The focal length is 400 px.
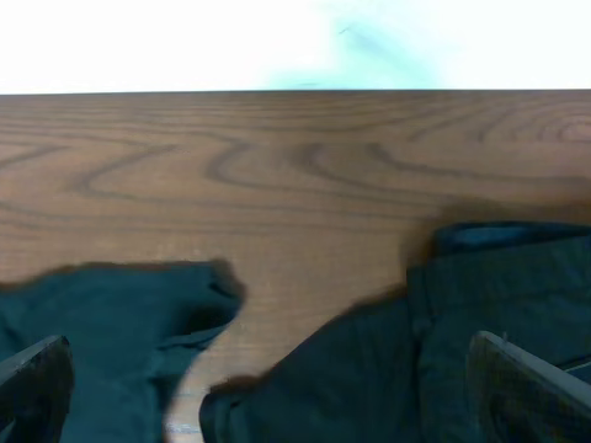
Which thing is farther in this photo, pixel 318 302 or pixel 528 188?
pixel 528 188

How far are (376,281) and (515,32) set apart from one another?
25.6cm

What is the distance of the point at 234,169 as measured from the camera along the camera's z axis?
15.89 inches

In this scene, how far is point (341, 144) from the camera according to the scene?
42.1 centimetres

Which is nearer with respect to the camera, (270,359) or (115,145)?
(270,359)

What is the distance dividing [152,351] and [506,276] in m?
0.305

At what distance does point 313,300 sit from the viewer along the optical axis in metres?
0.374

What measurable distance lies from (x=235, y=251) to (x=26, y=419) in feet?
0.990

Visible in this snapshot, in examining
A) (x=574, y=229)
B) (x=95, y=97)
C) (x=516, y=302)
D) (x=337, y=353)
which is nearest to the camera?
(x=516, y=302)

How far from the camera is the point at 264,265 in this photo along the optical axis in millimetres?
379

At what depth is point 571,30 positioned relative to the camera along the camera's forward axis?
372 mm

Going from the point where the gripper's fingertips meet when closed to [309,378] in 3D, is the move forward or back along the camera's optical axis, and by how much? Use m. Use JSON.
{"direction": "forward", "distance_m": 0.252}

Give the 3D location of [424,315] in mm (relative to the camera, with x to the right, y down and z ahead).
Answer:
(104, 77, 335)

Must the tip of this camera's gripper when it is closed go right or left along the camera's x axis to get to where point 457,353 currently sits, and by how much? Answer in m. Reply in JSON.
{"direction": "right", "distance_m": 0.133}

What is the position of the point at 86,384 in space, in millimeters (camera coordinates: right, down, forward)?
(-182, 143, 335)

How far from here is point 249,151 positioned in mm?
410

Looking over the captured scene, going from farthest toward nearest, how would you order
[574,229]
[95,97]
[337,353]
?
[95,97], [574,229], [337,353]

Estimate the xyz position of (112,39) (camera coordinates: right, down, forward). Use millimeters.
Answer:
(-154, -153, 323)

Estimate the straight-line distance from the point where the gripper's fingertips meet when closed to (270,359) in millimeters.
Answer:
276

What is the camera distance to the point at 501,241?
0.365 metres

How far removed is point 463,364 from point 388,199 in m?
0.165

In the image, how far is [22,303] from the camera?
0.349m

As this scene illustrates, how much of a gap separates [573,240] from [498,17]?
7.73 inches

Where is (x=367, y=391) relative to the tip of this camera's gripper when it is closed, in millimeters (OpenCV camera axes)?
(67, 109, 246)

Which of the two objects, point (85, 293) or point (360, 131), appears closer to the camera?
point (85, 293)

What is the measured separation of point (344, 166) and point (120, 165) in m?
0.229

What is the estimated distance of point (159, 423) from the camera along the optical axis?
33.2cm
